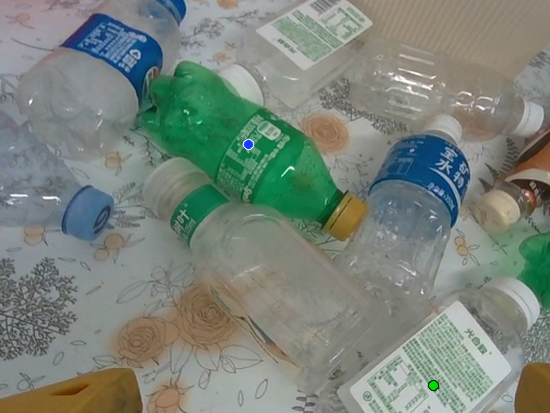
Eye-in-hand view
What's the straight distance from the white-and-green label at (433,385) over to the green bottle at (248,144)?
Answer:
Looks like 179 mm.
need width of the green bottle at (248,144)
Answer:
I'd say 58 mm.
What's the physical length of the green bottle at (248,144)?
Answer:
Probably 145 mm.
